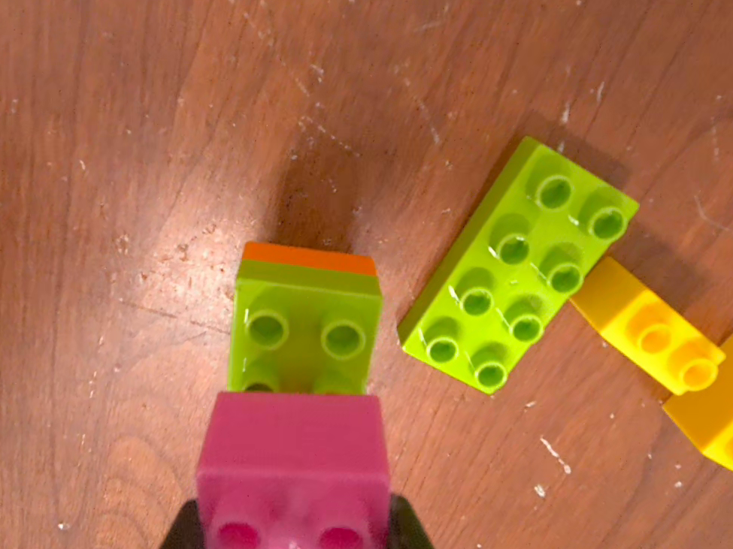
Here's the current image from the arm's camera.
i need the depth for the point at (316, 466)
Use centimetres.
About 8.1 cm.

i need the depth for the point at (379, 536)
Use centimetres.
About 8.4 cm.

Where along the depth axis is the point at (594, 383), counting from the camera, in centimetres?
About 17.2 cm.

